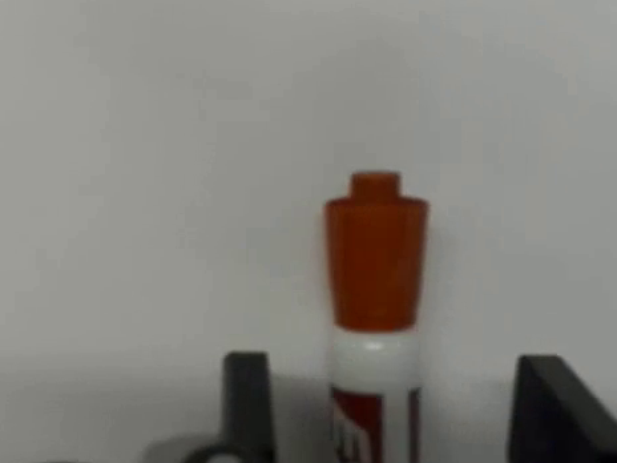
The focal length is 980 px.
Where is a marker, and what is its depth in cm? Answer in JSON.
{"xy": [374, 220], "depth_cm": 17.0}
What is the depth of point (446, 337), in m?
0.199
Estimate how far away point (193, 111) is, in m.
0.179
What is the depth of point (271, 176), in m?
0.185
